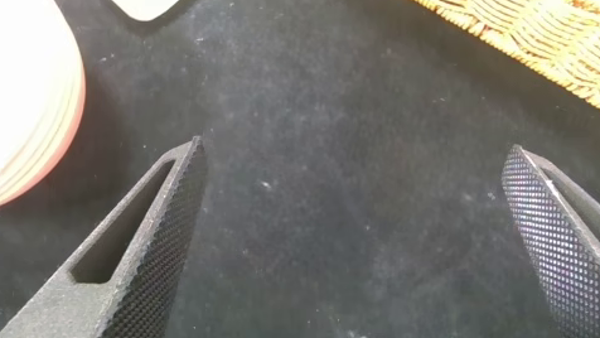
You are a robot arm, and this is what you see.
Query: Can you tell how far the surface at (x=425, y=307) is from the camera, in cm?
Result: 20.6 cm
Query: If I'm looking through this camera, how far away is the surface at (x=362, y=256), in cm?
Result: 21.6 cm
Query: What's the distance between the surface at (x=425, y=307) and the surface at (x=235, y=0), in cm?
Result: 21.4 cm
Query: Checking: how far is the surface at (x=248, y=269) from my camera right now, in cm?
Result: 22.1 cm
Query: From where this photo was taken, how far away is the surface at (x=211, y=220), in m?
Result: 0.230 m
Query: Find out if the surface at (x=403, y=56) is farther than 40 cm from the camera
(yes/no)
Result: no
